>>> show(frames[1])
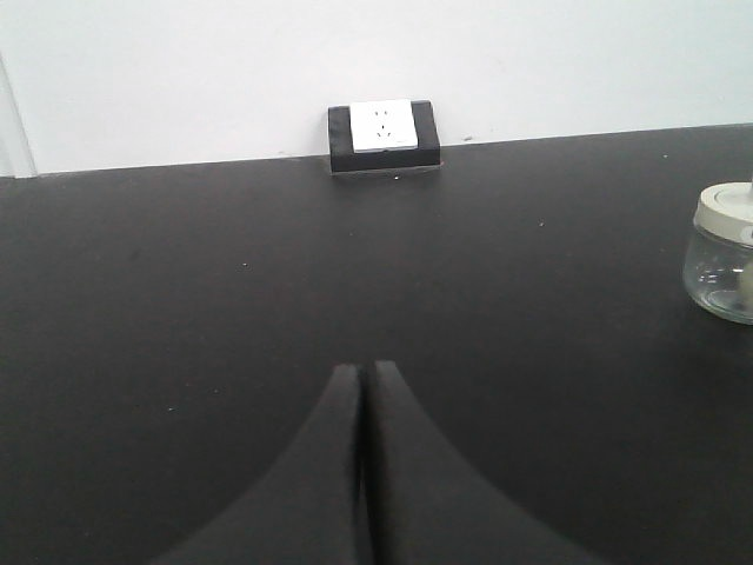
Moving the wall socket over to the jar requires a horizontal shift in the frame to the right.
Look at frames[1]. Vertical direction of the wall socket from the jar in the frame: up
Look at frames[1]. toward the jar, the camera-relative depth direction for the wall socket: closer
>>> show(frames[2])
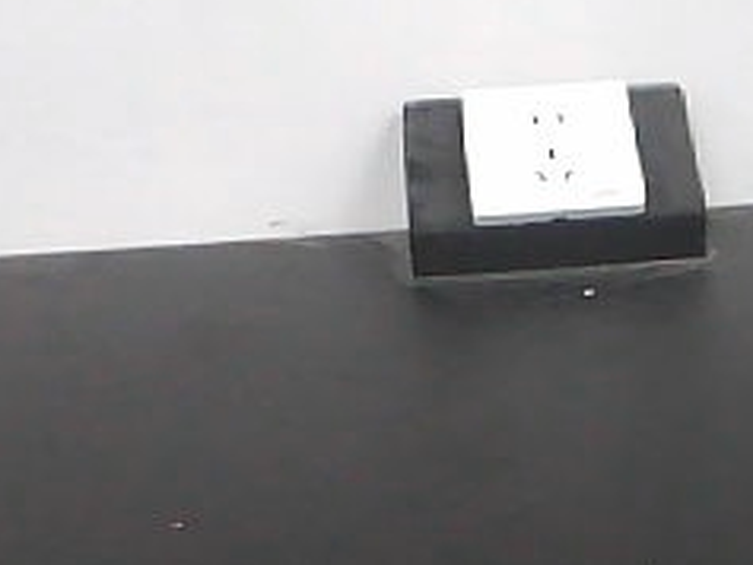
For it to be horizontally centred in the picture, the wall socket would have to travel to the left.
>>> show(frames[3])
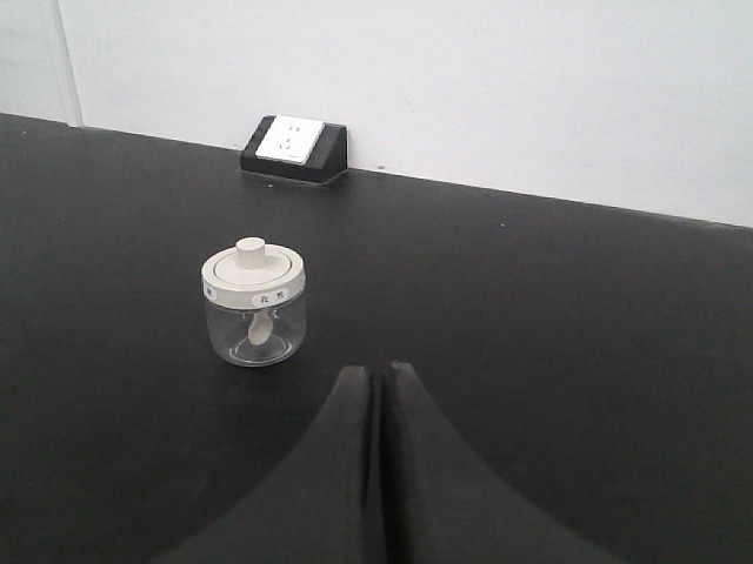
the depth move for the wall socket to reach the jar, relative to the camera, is closer
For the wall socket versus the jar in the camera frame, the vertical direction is up.
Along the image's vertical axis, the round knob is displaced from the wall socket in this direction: down.
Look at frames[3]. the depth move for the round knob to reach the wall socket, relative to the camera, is farther
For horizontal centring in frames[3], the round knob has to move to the right.
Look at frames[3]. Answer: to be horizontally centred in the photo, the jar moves right.
